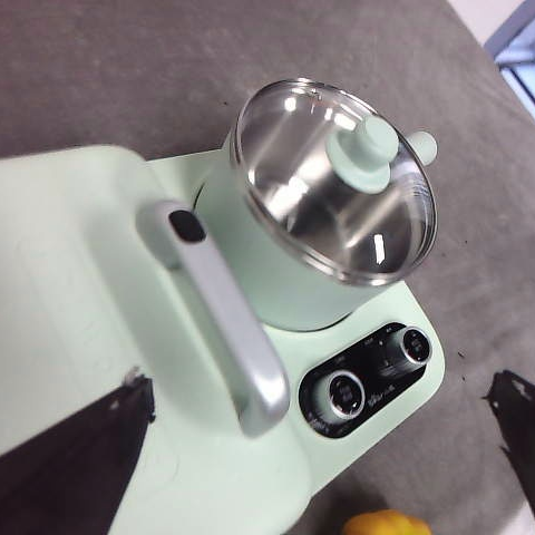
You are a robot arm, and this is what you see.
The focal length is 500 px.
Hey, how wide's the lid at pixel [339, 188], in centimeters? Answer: 10.2 cm.
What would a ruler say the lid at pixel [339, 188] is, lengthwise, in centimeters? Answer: 15.3 cm.
